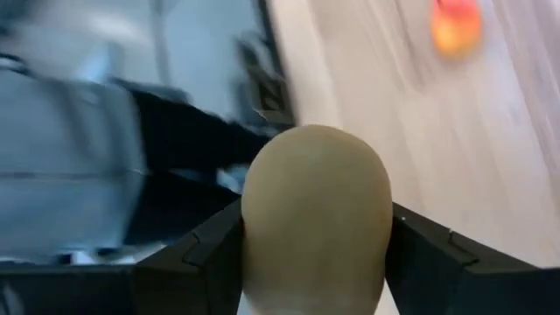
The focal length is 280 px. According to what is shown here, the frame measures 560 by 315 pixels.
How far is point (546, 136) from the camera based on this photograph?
0.513ft

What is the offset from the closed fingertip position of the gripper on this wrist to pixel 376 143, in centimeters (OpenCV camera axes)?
(6.5, -3.1, 11.3)

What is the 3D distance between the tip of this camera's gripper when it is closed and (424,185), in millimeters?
129

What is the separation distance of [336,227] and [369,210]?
1.1 centimetres

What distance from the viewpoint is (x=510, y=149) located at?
0.547ft

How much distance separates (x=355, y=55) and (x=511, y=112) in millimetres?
116

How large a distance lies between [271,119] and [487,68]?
159 mm

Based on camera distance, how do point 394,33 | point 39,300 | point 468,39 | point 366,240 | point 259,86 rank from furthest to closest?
point 259,86 > point 394,33 > point 468,39 > point 366,240 > point 39,300

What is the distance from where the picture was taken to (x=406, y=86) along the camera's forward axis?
20.6 centimetres

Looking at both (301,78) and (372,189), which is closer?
(372,189)

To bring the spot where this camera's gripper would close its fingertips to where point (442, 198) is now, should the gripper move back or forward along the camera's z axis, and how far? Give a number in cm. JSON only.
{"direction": "forward", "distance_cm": 8.3}

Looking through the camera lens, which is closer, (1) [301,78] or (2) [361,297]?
(2) [361,297]

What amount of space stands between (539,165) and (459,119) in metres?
0.049

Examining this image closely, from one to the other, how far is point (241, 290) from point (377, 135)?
0.172m

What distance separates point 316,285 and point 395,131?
0.164 metres

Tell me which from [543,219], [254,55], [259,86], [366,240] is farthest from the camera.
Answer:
[254,55]

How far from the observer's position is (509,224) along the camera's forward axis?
0.552 ft

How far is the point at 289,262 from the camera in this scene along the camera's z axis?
79 millimetres

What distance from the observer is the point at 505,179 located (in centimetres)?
16.9

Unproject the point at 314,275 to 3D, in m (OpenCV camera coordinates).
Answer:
(0.009, 0.033, 0.079)

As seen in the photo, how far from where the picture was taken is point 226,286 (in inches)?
2.86

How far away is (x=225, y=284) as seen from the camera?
7.2cm

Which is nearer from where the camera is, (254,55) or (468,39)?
(468,39)

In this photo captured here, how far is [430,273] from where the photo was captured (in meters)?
0.066

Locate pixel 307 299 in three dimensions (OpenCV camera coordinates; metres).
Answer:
(0.007, 0.040, 0.079)

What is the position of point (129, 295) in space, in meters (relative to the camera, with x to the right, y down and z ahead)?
(-0.019, 0.017, 0.035)

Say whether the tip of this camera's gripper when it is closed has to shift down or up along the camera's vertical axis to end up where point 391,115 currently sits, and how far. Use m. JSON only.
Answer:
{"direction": "up", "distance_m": 0.051}
